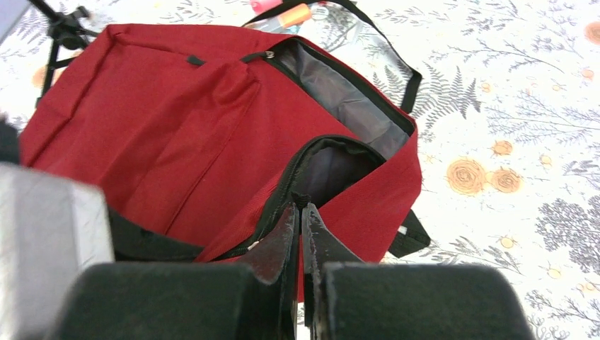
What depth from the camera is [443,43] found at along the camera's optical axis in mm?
400

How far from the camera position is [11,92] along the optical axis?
1.511 ft

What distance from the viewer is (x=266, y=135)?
303 millimetres

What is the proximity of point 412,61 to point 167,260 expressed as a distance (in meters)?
0.372

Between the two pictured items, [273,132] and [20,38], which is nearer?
[273,132]

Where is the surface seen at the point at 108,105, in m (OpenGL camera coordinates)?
(-0.209, 0.074, -0.326)

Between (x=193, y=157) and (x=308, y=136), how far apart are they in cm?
11.4

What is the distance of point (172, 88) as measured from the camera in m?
0.322

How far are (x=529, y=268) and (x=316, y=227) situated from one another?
0.297 meters

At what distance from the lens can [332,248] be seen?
0.297 feet

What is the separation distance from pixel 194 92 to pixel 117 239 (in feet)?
0.720

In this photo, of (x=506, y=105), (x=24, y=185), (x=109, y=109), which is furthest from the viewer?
(x=506, y=105)

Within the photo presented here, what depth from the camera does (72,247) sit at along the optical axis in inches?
2.70

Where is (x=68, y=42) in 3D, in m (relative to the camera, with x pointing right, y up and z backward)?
(-0.309, 0.173, -0.400)

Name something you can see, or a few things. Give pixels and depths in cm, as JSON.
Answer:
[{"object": "student bag", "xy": [177, 127], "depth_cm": 30.7}]

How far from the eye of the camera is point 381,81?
391 millimetres

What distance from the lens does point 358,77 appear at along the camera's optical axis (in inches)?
13.23

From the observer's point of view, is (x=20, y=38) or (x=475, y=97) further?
(x=20, y=38)
